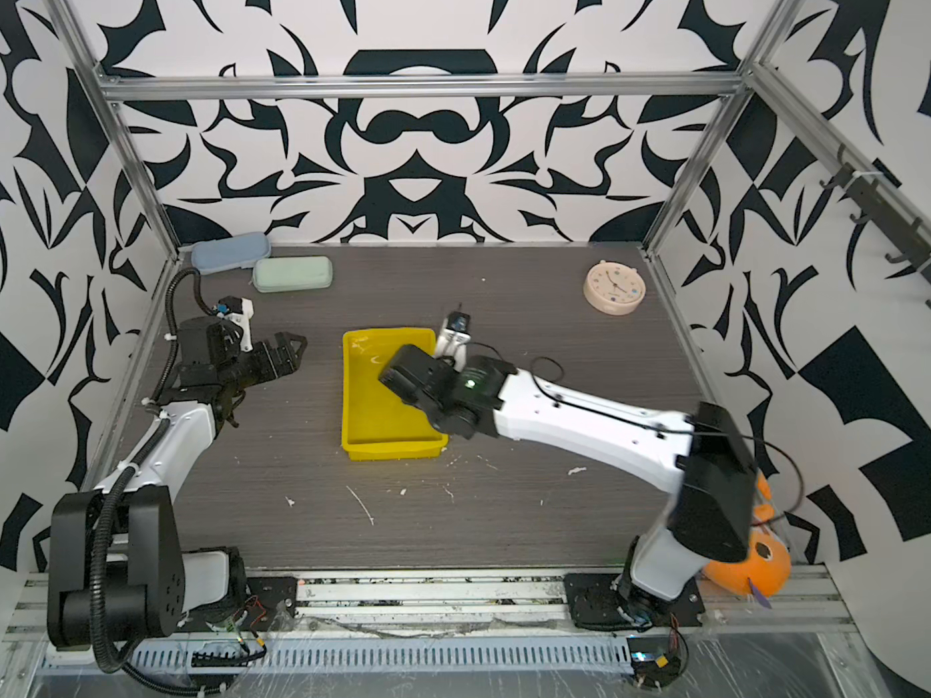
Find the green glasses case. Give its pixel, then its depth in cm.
(270, 276), 114.5 cm
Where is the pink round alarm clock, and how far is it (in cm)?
(613, 288), 112.2 cm
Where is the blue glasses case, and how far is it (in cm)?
(241, 251), 118.3 cm
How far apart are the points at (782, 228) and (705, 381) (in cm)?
34.5
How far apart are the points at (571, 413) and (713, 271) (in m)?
0.76
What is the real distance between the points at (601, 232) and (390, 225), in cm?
52.0
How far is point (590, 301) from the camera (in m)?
1.12
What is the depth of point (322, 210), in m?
1.20
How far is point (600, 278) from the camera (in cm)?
113.9
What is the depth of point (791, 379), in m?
0.85
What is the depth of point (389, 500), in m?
0.86
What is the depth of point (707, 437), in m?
0.49
